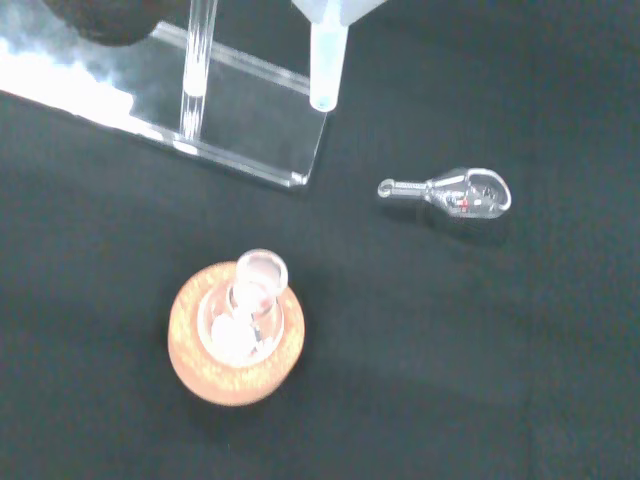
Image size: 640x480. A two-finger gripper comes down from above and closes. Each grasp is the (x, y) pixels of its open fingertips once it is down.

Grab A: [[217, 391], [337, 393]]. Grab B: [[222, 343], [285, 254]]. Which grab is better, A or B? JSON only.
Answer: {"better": "B", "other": "finger_hits_object"}

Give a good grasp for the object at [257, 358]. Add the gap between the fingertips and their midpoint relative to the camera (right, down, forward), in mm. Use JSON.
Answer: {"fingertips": [[215, 264], [300, 294]], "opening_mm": 49, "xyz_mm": [-36, 21, 337]}

